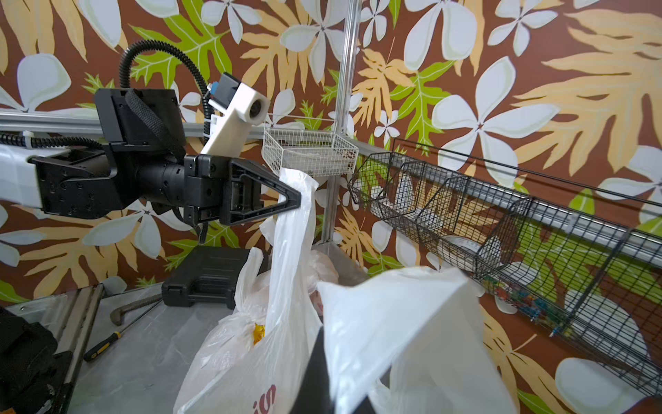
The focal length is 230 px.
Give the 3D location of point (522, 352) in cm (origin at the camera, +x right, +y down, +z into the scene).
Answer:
(38.6, 27.3, 46.3)

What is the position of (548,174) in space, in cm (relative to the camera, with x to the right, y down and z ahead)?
(37.3, -5.2, 39.5)

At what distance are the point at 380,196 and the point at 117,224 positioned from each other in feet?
2.389

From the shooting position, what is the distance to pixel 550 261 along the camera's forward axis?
40.7 centimetres

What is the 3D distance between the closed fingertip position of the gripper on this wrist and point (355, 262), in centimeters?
82.1

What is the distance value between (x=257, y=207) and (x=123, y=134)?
0.521 feet

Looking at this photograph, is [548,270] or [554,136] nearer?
[554,136]

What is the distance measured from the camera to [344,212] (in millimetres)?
925

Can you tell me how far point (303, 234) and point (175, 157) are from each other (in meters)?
0.172

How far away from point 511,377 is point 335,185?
70.2 centimetres

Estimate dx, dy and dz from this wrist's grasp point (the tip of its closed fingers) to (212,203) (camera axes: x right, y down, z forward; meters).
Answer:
(-0.119, -0.054, 0.141)

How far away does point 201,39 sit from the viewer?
0.559 metres

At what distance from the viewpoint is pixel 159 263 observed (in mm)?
699

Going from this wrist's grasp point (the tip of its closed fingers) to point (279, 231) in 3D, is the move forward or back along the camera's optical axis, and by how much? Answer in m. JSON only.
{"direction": "forward", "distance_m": 0.152}

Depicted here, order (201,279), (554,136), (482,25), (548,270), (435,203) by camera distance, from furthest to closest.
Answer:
(201,279) → (435,203) → (482,25) → (548,270) → (554,136)

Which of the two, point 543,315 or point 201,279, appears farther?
point 201,279

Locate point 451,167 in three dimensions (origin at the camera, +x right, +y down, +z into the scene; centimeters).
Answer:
(28.1, -8.4, 53.4)

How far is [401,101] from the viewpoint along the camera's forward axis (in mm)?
629

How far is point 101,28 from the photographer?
468 millimetres

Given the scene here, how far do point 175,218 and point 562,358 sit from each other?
0.932 metres

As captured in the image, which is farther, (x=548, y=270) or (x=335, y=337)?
(x=548, y=270)

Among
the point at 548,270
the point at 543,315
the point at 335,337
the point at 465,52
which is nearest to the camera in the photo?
the point at 335,337

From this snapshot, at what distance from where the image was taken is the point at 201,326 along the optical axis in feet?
1.845

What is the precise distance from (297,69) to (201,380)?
73.6cm

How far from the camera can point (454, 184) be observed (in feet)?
1.646

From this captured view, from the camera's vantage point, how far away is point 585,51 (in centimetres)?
34.2

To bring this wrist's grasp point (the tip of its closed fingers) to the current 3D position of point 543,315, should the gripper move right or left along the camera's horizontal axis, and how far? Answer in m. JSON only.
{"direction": "right", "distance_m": 0.301}
